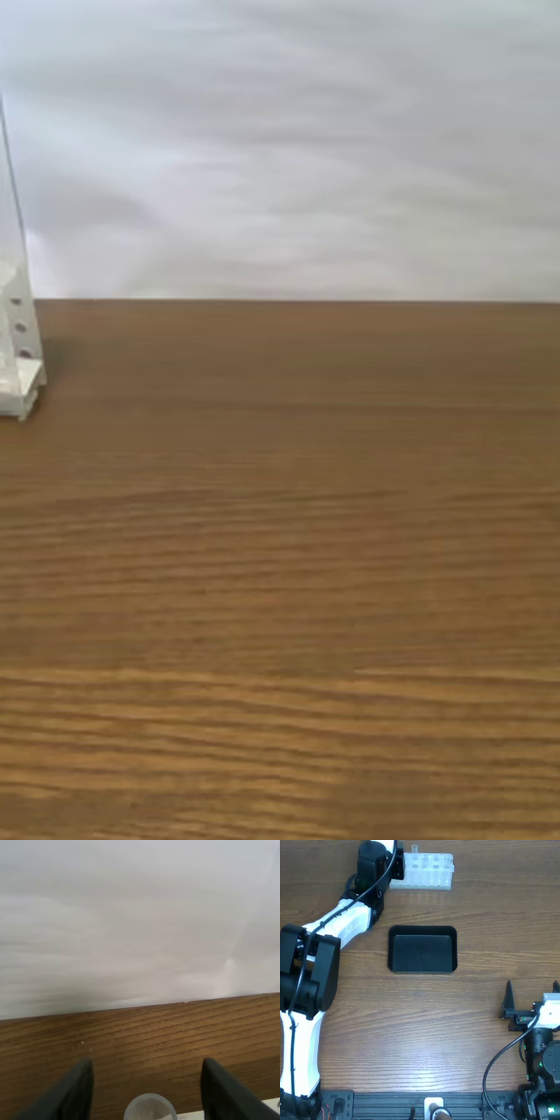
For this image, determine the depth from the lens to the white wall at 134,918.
21.0 cm.
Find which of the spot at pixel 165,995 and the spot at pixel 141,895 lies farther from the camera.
The spot at pixel 165,995.
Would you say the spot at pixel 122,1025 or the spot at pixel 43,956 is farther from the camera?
The spot at pixel 122,1025.
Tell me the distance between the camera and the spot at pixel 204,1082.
8.0 cm.
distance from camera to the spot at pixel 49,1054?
23.6 cm.
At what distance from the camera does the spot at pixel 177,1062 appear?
23.3 cm.
